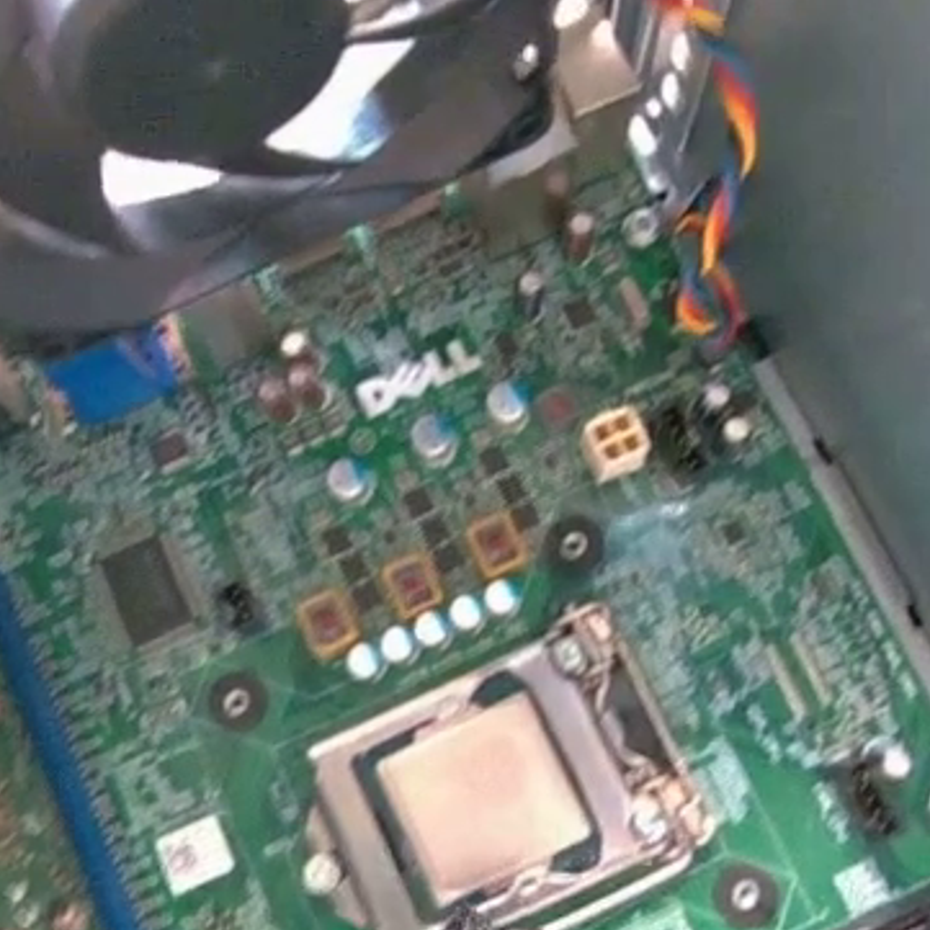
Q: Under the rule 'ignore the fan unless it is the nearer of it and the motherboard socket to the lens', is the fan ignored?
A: No
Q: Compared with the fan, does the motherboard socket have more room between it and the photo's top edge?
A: Yes
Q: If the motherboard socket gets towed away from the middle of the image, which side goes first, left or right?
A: Right
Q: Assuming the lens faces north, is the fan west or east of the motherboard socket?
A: West
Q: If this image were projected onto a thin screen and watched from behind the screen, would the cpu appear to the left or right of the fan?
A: Left
